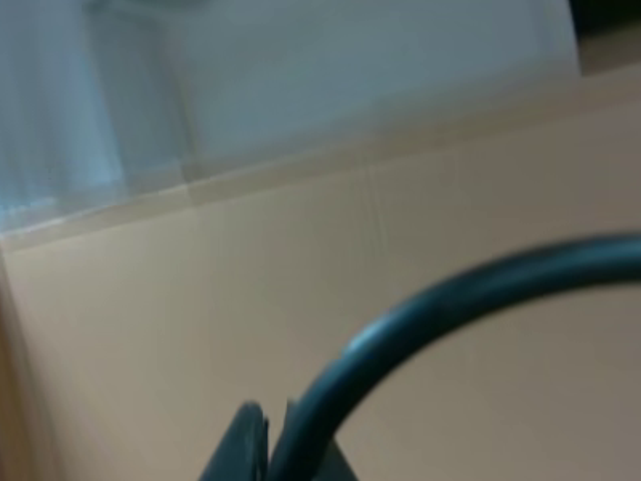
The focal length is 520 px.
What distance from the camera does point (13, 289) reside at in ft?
2.709

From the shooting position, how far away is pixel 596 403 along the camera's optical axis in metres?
0.527

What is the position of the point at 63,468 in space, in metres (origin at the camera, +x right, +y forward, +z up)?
(-0.449, 0.872, -0.399)

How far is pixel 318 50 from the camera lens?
1445 mm

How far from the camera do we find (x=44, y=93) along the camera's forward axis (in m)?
1.776

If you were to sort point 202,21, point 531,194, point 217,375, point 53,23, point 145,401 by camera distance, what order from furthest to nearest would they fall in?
point 53,23
point 202,21
point 145,401
point 217,375
point 531,194

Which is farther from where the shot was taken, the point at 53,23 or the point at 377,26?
the point at 53,23

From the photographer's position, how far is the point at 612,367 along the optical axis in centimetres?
51.4

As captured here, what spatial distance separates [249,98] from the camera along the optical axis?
62.49 inches

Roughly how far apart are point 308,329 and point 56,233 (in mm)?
426

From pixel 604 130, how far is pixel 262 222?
0.361m

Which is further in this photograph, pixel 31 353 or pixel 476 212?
pixel 31 353

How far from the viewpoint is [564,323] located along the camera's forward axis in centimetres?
52.4

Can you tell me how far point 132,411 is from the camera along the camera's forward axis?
77.6 cm

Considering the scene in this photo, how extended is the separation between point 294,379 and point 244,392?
80mm

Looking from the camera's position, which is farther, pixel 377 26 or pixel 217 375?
pixel 377 26

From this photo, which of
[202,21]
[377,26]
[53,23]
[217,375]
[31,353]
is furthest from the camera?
[53,23]

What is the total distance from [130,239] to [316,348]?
30.2 centimetres

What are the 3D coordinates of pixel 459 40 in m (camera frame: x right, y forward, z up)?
(0.329, 1.265, 0.478)

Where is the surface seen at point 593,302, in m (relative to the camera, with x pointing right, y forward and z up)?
(0.257, 0.510, -0.058)

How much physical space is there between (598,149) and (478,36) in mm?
869

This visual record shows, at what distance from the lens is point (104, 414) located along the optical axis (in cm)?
80.2

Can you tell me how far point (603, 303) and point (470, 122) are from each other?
21.1 centimetres
